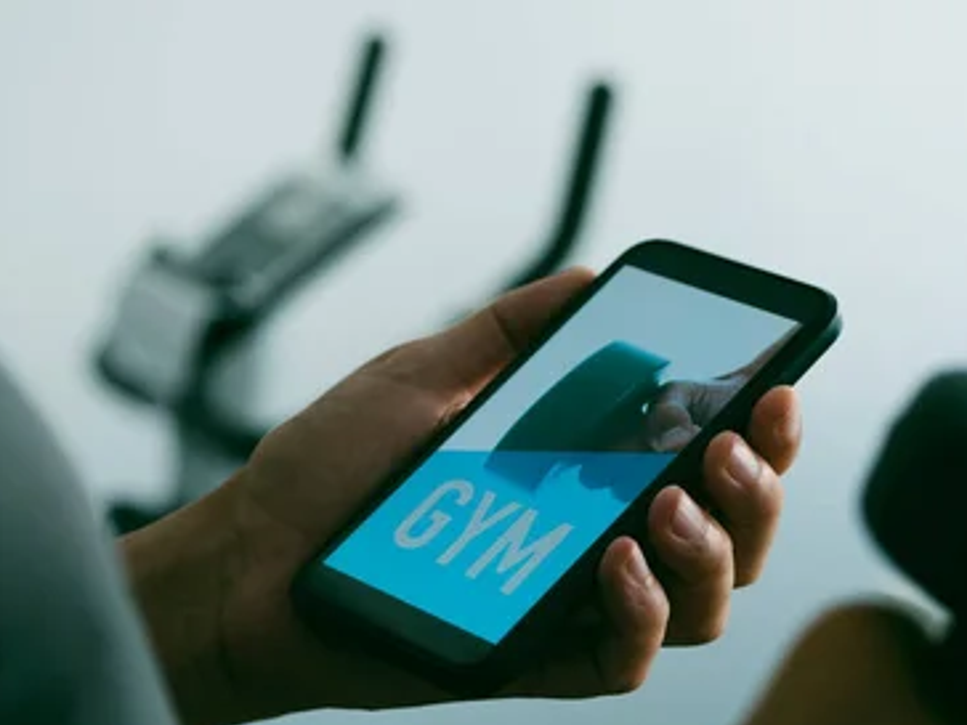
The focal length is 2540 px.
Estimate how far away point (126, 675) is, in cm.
43.3
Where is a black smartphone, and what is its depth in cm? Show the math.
Pixel: (561, 460)
Endpoints: (354, 636), (774, 274)
Apparent size = √((774 − 354)² + (636 − 274)²) = 554 px
Physical size ≈ 13.2 cm
Distance from the camera = focal length × physical size / apparent size = 2540 × 13.2 / 554 = 60.5 cm
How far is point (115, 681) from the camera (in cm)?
43.1
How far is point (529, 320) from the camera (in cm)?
64.3
